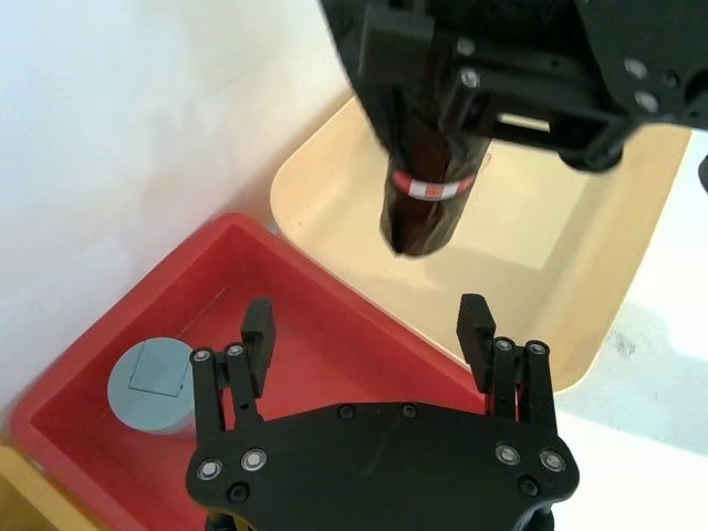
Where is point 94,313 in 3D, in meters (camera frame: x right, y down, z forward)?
(-0.151, 0.027, 0.252)

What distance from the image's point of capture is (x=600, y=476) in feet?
1.097

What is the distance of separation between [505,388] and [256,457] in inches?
3.06

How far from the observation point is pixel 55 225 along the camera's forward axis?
195 millimetres

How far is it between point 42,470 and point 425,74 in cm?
25.9

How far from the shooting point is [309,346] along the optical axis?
1.111 ft

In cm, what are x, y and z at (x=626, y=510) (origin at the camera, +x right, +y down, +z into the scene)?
(20.8, 18.5, 32.7)

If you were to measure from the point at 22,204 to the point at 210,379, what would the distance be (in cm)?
11.4

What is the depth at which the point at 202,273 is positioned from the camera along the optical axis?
1.001 feet

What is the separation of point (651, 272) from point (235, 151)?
413 mm

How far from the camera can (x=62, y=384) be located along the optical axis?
0.238 metres

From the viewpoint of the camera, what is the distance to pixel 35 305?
21.0 cm

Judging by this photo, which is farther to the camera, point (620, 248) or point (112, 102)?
point (620, 248)

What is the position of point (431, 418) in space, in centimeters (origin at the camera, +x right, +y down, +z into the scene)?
(2.0, 3.9, 11.1)

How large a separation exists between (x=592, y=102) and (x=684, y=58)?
2.5 cm

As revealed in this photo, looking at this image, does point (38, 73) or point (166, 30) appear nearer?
point (38, 73)

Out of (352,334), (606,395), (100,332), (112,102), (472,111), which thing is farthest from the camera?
(606,395)

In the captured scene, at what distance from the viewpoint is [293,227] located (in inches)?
14.97

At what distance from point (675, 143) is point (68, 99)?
1.692 ft

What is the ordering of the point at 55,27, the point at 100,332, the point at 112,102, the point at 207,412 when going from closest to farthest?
the point at 207,412, the point at 55,27, the point at 112,102, the point at 100,332

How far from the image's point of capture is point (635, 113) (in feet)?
0.296

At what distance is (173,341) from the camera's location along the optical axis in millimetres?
237

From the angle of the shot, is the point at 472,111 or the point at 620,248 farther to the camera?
the point at 620,248
